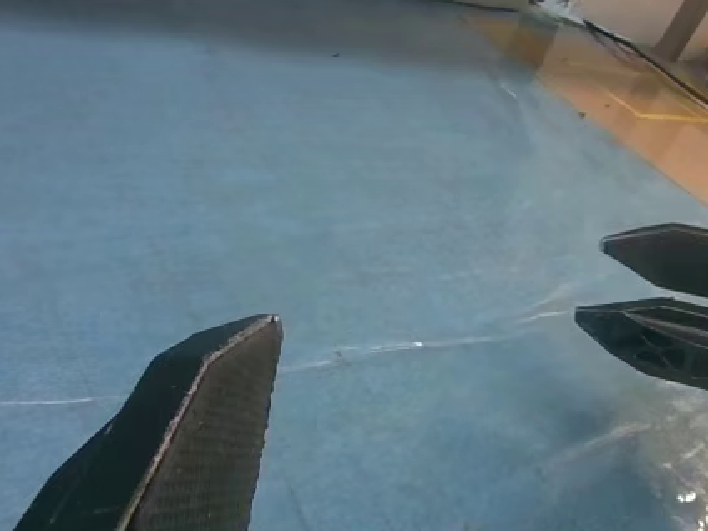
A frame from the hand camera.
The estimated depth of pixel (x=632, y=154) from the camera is 21.1 inches.
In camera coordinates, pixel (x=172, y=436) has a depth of 2.7 inches.
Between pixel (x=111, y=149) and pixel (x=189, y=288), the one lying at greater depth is pixel (x=111, y=149).
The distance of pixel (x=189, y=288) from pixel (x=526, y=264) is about 6.7 inches.
